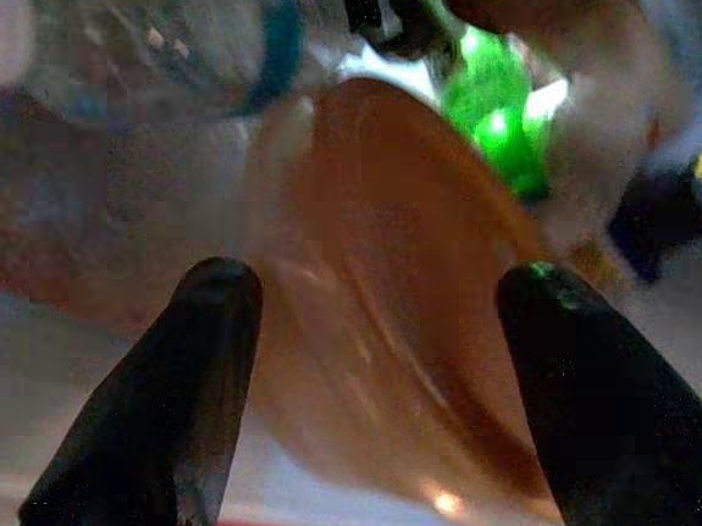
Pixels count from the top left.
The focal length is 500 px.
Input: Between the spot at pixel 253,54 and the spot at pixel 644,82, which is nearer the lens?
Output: the spot at pixel 253,54
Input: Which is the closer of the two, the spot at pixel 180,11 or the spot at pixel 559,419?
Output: the spot at pixel 559,419
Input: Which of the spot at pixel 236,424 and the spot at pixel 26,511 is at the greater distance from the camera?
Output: the spot at pixel 236,424
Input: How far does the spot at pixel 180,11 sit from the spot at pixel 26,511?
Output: 11.7 cm
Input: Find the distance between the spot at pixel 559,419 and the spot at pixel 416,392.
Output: 2.7 cm
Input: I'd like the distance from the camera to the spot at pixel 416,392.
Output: 9.4 cm
